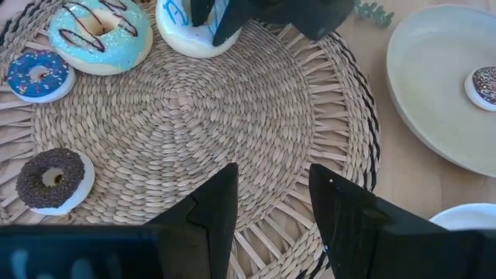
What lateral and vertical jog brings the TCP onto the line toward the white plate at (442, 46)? right 211 mm, up 54 mm
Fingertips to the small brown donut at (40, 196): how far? 175 mm
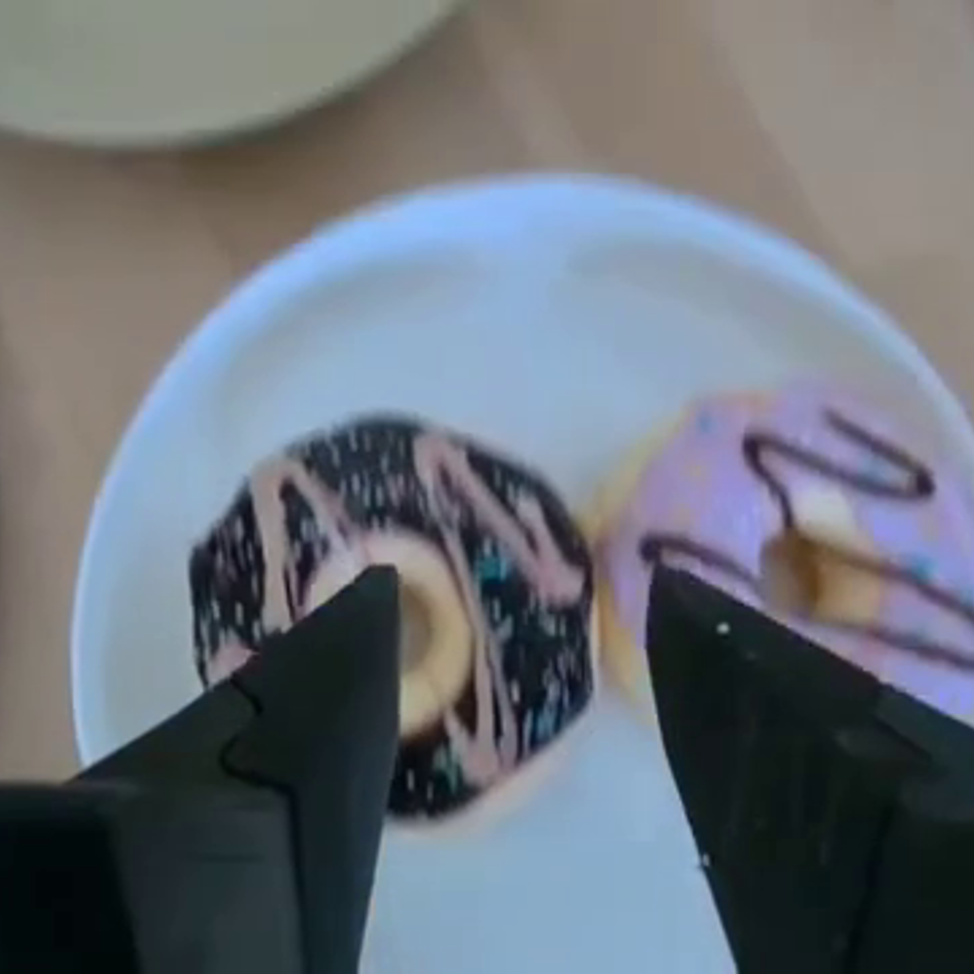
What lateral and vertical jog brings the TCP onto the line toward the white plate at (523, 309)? right 10 mm, up 21 mm
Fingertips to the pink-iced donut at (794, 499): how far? 92 mm
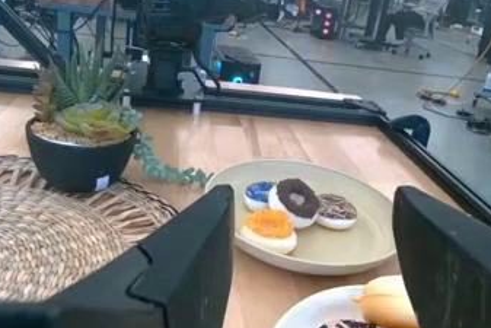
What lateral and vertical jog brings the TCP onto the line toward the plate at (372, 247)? right 91 mm, down 194 mm
